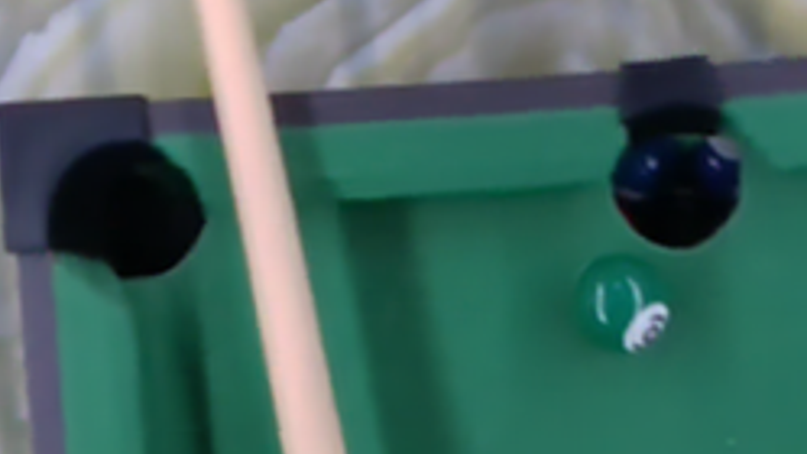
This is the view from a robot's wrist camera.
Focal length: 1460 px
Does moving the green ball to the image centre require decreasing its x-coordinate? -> Yes
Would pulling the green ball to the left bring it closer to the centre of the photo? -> Yes
